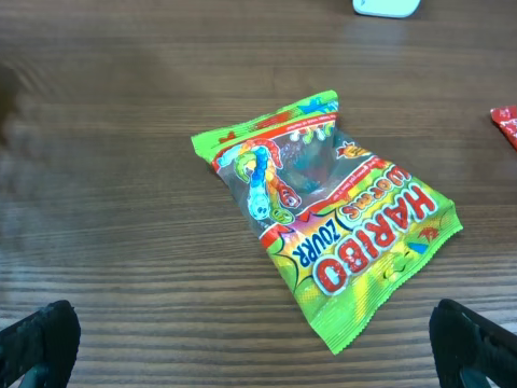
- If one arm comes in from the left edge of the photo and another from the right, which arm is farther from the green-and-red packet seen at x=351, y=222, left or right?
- left
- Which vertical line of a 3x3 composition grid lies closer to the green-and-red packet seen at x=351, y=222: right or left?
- right
